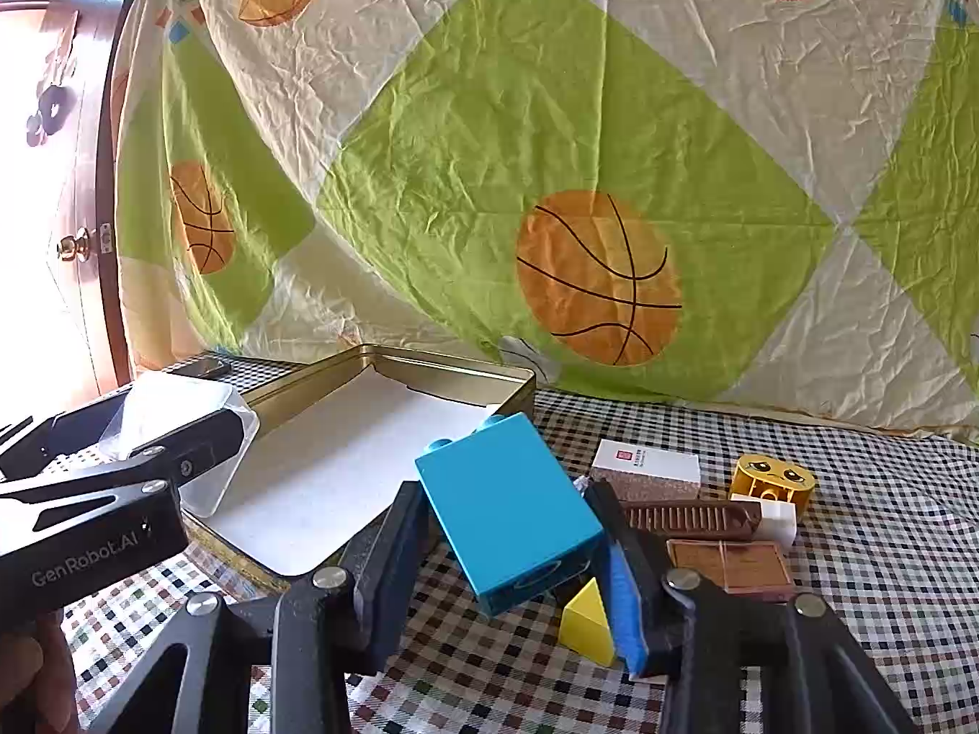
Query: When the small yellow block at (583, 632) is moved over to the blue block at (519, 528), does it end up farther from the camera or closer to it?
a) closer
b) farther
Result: a
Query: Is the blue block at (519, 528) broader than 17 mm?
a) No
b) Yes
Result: b
